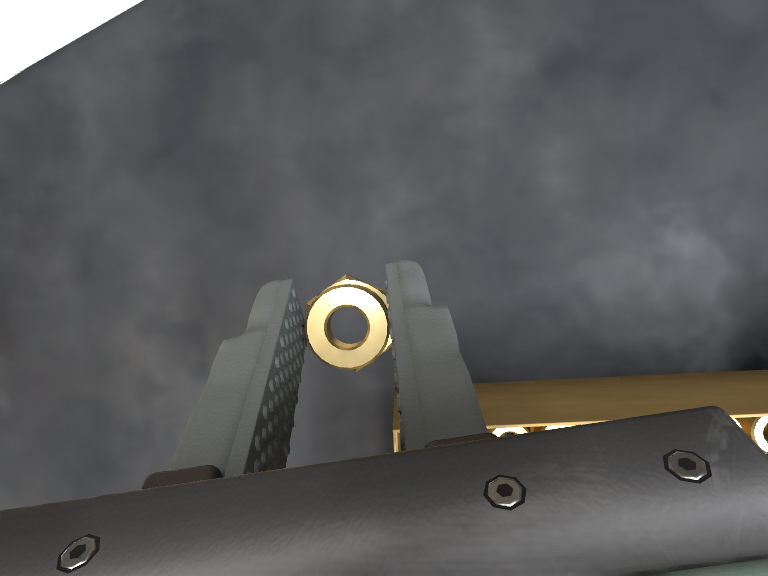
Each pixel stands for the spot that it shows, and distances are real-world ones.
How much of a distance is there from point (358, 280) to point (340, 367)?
2.8cm

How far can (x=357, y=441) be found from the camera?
24.0 cm

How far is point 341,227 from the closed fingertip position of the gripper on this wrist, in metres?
0.09

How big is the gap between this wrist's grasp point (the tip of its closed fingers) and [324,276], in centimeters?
8.9

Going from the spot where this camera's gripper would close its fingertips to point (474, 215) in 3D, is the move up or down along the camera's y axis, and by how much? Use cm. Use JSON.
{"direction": "up", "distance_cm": 3.8}

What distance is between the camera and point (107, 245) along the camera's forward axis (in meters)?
0.24

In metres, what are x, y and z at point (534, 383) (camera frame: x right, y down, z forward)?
(0.070, 0.044, 0.230)

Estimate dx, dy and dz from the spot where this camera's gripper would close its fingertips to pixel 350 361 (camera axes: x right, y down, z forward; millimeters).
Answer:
(2, 18, -7)

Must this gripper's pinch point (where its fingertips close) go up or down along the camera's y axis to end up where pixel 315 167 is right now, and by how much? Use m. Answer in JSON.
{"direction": "up", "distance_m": 0.061}

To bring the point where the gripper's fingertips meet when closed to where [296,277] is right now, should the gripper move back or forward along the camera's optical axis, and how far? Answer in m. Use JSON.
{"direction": "forward", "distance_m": 0.087}

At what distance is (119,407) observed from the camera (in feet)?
0.80

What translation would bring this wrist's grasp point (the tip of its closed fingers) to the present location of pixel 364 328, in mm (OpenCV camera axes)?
(3, 16, 87)

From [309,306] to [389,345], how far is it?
0.092ft

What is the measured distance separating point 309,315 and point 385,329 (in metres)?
0.02

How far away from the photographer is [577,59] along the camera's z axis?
0.23 m

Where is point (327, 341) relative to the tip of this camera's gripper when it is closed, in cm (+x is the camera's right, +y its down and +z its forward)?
(-0.5, 1.2, -0.7)

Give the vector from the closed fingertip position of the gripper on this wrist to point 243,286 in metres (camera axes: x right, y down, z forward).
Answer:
(-0.056, -0.004, 0.088)

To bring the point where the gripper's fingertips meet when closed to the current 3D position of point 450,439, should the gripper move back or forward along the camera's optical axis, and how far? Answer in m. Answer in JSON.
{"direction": "back", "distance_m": 0.072}

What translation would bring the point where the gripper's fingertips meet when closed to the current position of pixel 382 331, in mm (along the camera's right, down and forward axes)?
(11, 9, -7)

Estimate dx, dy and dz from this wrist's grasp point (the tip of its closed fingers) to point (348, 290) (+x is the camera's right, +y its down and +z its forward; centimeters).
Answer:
(0.2, -0.3, -0.7)
